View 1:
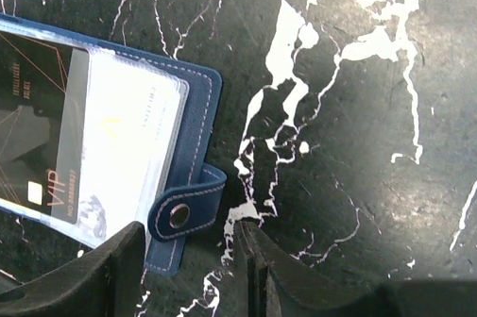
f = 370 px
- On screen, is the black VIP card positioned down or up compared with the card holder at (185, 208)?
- Up.
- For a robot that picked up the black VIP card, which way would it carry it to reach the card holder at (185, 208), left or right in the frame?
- Right.
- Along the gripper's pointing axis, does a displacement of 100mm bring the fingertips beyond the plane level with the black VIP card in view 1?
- Yes.
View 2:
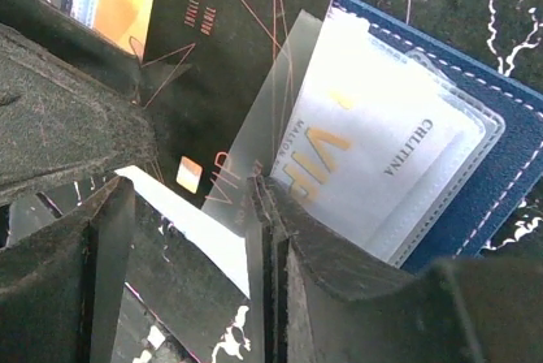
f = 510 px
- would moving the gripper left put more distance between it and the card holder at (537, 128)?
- Yes.
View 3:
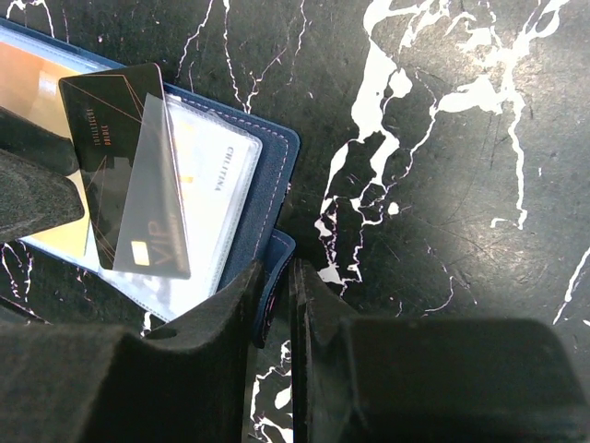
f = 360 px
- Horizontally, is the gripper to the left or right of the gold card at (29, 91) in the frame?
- Right.
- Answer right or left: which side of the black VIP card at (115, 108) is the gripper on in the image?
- Right.
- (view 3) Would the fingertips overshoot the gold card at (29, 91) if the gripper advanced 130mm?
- Yes.
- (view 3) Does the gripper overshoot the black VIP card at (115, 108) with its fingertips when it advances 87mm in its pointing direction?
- Yes.
